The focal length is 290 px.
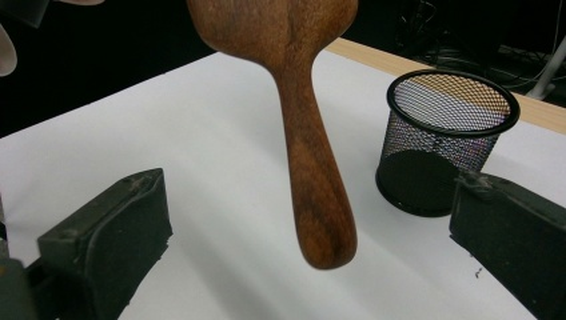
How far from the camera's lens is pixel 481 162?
219 mm

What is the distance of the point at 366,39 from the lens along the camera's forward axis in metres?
1.60

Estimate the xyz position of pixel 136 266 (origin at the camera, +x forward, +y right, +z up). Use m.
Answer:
(0.072, -0.036, -0.027)

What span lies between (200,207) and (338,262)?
17.8cm

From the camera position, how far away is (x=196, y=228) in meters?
0.27

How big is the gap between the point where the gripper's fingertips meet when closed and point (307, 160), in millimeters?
28

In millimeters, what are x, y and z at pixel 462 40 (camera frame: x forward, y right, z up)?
(1653, 1033, 683)

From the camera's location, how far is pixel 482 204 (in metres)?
0.07

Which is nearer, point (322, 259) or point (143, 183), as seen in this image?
point (143, 183)

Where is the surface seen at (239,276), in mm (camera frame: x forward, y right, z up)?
(233, -34, -94)

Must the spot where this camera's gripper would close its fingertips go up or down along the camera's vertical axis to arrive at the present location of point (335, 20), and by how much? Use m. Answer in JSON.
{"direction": "up", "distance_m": 0.072}

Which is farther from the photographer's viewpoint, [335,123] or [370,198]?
[335,123]

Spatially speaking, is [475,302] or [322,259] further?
[475,302]

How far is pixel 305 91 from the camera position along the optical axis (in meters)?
0.14

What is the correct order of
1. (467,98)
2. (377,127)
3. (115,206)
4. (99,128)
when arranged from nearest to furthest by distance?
(115,206) < (467,98) < (377,127) < (99,128)

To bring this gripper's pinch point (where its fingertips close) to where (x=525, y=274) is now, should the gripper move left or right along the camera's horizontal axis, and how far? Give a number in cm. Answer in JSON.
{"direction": "right", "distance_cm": 4.5}

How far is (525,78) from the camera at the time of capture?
1492 millimetres

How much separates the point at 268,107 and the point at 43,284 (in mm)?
361

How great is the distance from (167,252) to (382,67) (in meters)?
0.43

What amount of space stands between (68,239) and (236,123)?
1.090 ft

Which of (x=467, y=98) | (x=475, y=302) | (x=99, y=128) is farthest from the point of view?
(x=99, y=128)

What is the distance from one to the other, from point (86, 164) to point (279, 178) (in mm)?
236

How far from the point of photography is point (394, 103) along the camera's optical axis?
0.22m

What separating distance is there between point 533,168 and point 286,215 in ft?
0.82

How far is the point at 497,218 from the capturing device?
0.07 meters

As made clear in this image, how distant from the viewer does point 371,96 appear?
40.0 centimetres

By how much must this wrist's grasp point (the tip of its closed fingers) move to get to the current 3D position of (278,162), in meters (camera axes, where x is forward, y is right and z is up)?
(0.210, -0.013, 0.004)
